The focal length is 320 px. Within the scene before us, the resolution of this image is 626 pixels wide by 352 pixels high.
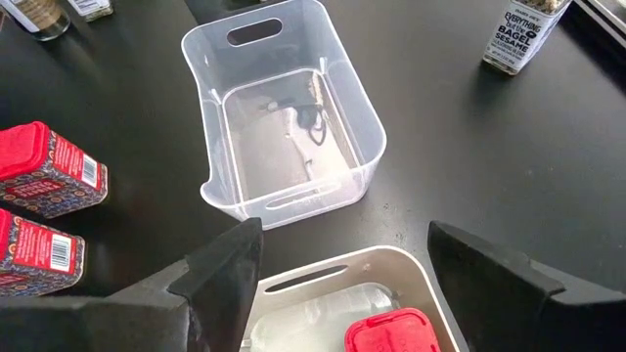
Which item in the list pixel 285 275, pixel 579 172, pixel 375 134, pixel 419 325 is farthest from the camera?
pixel 579 172

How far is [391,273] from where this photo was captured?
0.230 meters

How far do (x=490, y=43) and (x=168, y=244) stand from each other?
38.7 centimetres

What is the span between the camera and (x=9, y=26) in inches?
18.57

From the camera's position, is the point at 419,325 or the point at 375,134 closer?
the point at 419,325

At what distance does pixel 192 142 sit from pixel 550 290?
344mm

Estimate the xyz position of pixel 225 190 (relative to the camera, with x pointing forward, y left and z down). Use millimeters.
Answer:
(273, 82, 10)

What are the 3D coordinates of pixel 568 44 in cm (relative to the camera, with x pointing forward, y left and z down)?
(36.3, -28.5, -15.5)

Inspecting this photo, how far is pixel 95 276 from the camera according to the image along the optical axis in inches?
11.31

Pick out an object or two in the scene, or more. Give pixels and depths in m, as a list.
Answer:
- red packet (397, 331): 0.173 m

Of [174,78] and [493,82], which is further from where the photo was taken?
[174,78]

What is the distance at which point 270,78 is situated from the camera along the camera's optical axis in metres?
0.379

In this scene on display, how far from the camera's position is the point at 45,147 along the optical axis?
0.865 feet

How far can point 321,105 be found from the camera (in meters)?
0.355

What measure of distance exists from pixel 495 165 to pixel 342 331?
20.8cm

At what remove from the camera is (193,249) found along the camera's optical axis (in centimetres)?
29.1

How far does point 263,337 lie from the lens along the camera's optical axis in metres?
0.253

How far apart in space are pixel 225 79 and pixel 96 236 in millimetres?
210
